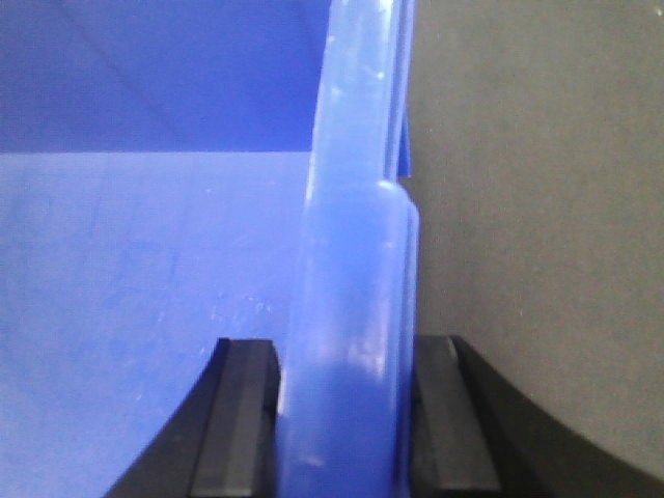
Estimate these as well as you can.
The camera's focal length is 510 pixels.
Of pixel (623,266) and pixel (70,29), the more remote from the camera is pixel (623,266).
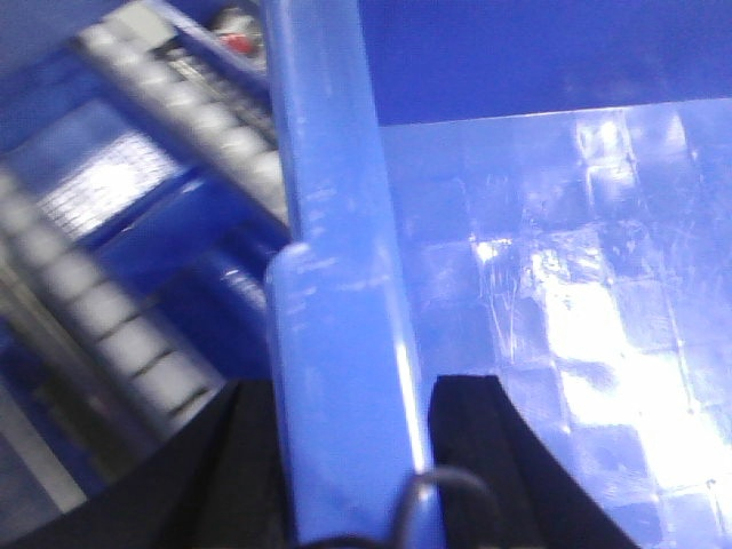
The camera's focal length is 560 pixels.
Of pixel (336,251) and pixel (684,327), the more remote from the camera is pixel (684,327).
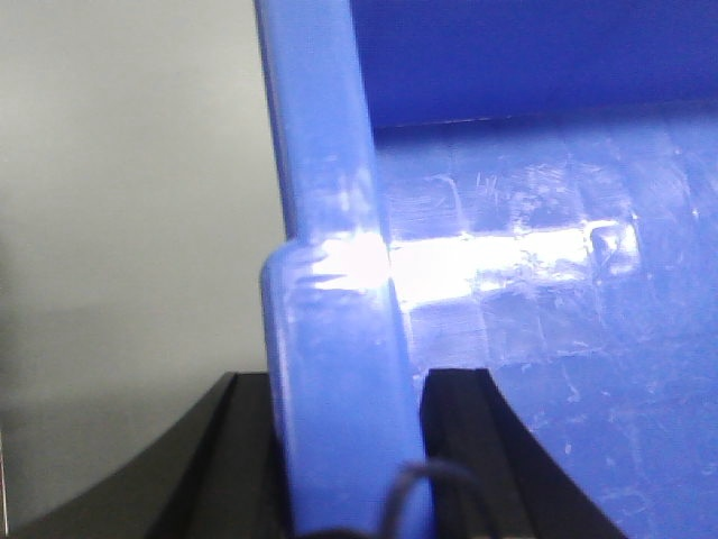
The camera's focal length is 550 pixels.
Of pixel (281,441) and pixel (662,335), the more remote from the camera is pixel (662,335).
